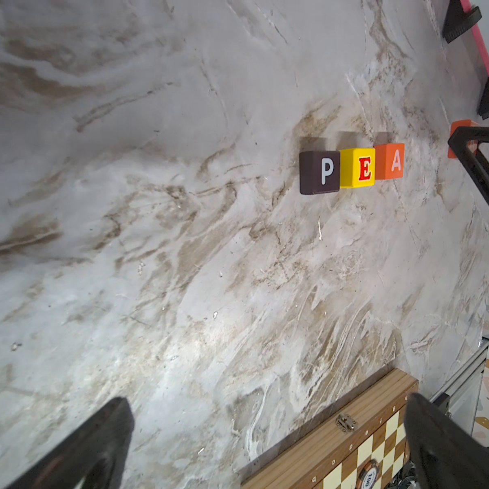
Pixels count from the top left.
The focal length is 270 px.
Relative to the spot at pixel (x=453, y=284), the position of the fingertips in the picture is lower.
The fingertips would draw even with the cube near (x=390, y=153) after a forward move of 7.9in.
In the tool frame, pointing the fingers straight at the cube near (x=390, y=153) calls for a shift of 4.4in to the right and 2.0in up.
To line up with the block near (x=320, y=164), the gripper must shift right.
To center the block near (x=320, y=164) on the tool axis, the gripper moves 1.5in to the right and 2.0in up.
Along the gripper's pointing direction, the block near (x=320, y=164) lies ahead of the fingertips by 5.8in.
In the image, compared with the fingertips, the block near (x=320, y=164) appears higher.
